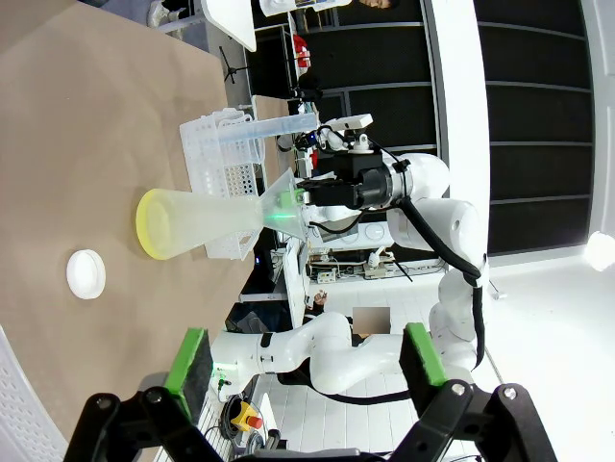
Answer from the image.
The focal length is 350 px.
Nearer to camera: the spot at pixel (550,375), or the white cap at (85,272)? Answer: the white cap at (85,272)
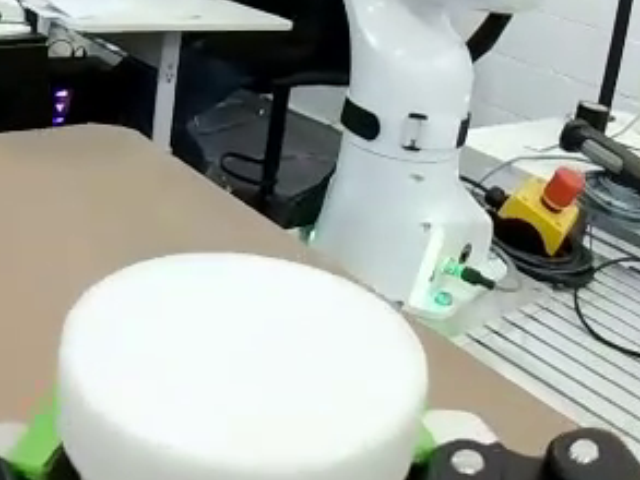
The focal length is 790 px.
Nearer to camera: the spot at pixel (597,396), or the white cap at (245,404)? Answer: the white cap at (245,404)
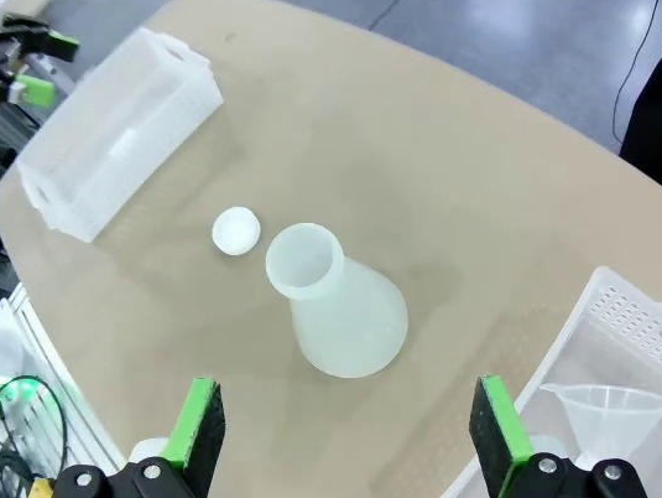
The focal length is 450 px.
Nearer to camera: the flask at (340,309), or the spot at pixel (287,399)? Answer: the flask at (340,309)
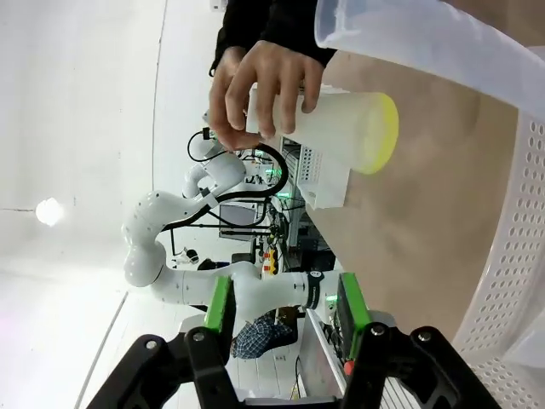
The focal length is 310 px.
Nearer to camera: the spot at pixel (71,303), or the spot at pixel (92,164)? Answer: the spot at pixel (71,303)
